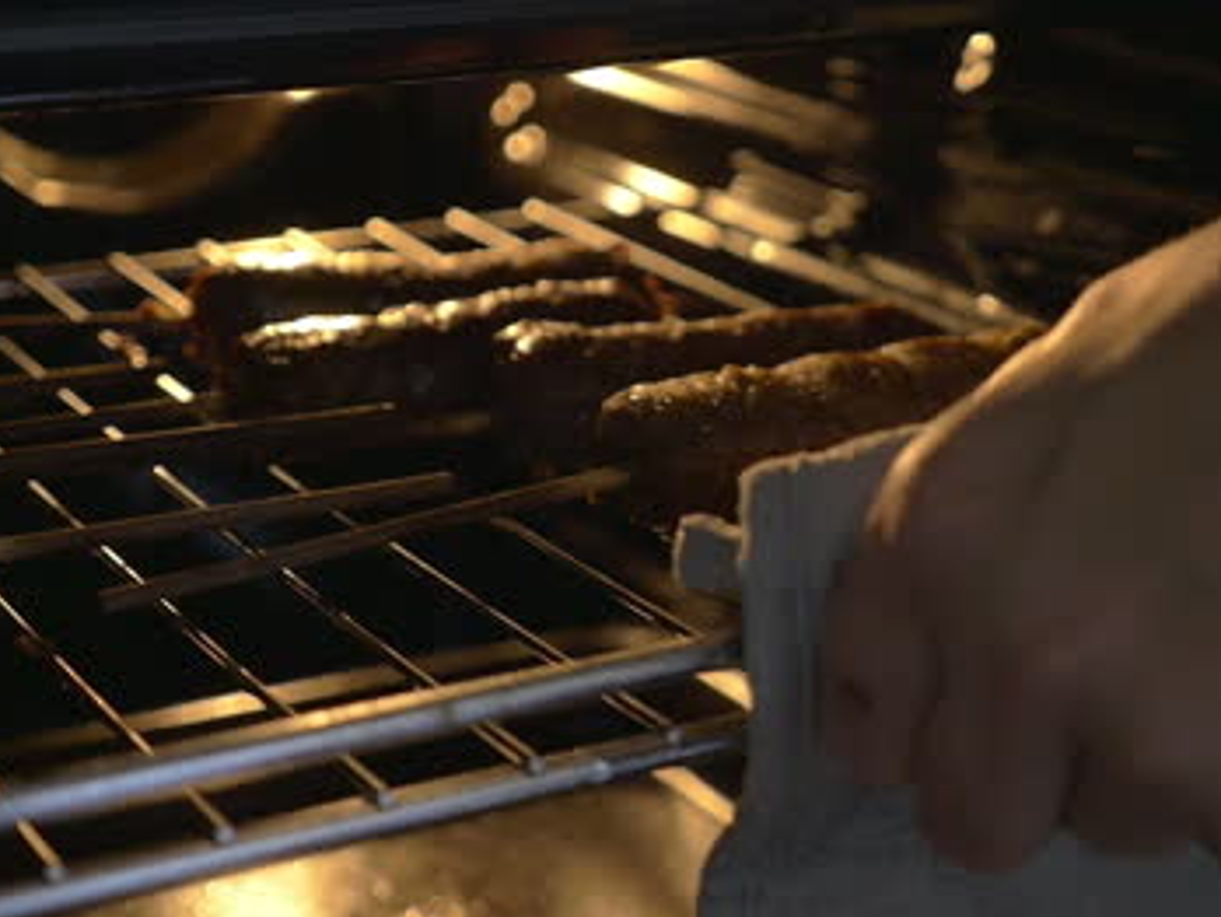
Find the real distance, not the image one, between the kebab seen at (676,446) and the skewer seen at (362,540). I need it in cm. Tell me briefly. 8.1cm
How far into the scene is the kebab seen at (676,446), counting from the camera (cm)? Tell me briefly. Depth: 78.8cm.
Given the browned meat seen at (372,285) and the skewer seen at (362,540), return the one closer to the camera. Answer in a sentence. Pretty sure it's the skewer.
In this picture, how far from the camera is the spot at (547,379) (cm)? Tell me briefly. Depth: 82.5cm.
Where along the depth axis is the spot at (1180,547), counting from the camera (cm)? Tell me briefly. About 58.4cm from the camera.
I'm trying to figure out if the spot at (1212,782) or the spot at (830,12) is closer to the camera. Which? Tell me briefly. The spot at (1212,782).
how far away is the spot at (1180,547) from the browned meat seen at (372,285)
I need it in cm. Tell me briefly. ~35.4cm
